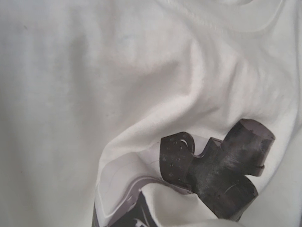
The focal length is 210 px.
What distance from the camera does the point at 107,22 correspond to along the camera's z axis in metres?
0.129

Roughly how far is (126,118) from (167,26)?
0.060 meters

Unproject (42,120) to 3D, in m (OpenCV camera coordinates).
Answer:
(-0.055, 0.005, 0.123)

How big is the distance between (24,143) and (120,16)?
0.081 metres

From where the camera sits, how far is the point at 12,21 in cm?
11.5

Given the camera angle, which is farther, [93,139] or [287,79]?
[287,79]

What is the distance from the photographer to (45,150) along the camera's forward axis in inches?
4.92

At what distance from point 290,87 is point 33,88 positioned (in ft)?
0.601

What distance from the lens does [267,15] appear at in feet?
0.612

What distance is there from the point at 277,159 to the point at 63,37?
0.161 meters

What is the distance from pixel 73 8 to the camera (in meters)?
0.122

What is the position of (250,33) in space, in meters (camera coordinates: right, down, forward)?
(0.084, -0.062, 0.176)

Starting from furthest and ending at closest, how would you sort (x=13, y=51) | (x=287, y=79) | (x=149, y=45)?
(x=287, y=79) > (x=149, y=45) > (x=13, y=51)

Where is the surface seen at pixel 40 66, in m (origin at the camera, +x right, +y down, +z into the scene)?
(-0.053, -0.020, 0.120)

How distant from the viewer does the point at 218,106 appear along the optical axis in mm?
143

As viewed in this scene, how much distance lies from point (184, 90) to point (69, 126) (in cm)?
7.2

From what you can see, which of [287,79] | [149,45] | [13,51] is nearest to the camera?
[13,51]

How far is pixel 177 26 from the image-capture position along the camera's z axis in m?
0.145

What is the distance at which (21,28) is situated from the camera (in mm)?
117

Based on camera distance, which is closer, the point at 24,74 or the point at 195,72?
the point at 24,74

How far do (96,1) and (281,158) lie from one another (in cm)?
16.0

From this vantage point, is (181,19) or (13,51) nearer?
(13,51)

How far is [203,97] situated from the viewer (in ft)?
0.460
